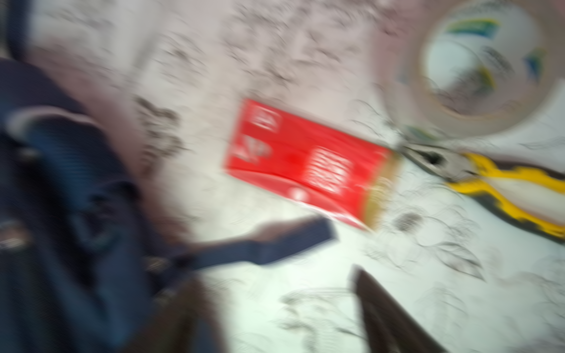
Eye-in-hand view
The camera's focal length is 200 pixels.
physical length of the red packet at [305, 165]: 0.164 metres
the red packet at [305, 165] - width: 0.076 metres
